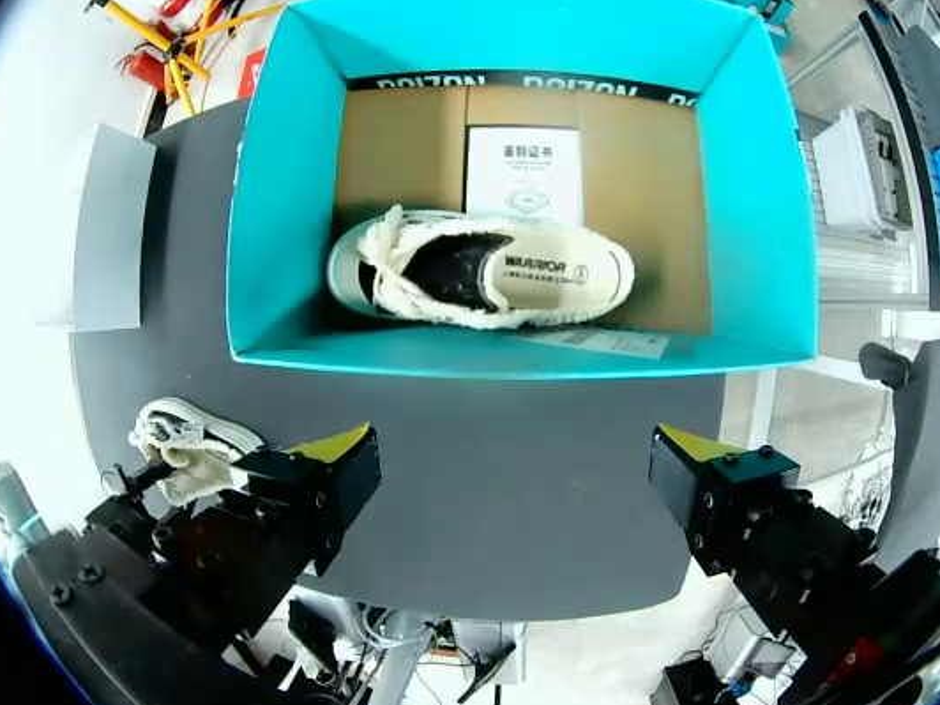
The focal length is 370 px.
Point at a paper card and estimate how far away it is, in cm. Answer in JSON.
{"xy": [532, 174], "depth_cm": 34.5}
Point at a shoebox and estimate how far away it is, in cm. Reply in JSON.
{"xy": [278, 200], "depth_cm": 24.2}
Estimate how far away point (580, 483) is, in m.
0.351
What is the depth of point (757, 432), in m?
1.028
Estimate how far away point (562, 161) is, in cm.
34.4
